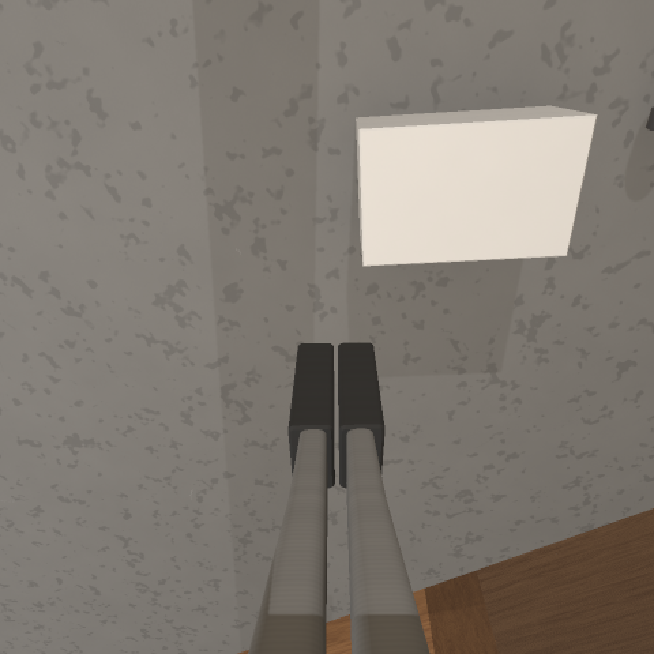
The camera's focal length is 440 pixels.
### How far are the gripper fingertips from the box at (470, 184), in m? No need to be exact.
From the fingertips, the distance to the box comes to 0.13m.

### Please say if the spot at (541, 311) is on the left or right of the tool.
The lateral correction needed for the spot at (541, 311) is to the right.

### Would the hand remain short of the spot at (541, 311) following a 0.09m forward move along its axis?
Yep

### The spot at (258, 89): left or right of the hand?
In this image, the spot at (258, 89) sits on the gripper's left.

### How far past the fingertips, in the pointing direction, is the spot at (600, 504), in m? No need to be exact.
Depth-wise, along the approach, the spot at (600, 504) lies in front of the fingers by 0.15m.

